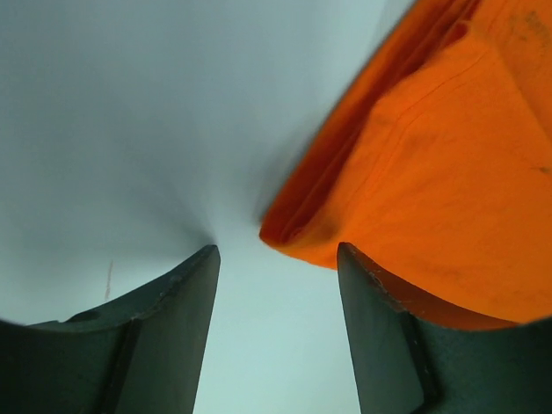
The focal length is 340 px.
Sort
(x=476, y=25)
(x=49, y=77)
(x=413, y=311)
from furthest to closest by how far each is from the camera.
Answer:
1. (x=476, y=25)
2. (x=49, y=77)
3. (x=413, y=311)

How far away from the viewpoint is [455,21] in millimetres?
125

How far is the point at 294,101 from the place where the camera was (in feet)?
0.423

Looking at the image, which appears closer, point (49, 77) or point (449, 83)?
point (49, 77)

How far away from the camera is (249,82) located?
0.393 feet

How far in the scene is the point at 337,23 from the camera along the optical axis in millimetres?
119

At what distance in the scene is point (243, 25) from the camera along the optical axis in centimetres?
11.0

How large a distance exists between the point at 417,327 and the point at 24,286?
5.47 inches

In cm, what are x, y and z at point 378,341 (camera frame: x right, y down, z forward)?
(2.7, 3.6, 9.0)

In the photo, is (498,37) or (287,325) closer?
(498,37)

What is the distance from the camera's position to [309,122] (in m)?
0.136

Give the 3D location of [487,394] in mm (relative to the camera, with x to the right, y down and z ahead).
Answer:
(31, 27, 49)

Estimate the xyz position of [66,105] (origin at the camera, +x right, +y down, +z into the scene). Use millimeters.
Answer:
(-64, -31, 104)

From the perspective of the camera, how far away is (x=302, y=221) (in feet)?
0.487

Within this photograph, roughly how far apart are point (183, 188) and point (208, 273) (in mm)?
35

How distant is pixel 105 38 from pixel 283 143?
69 mm

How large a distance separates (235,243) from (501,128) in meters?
0.136

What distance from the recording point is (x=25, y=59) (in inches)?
3.76

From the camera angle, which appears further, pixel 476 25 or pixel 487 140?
pixel 487 140

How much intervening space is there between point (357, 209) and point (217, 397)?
15.0 cm

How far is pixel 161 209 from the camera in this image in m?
0.134

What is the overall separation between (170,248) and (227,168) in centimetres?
4.2

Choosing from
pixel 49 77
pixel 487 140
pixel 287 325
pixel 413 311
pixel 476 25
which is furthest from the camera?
pixel 287 325
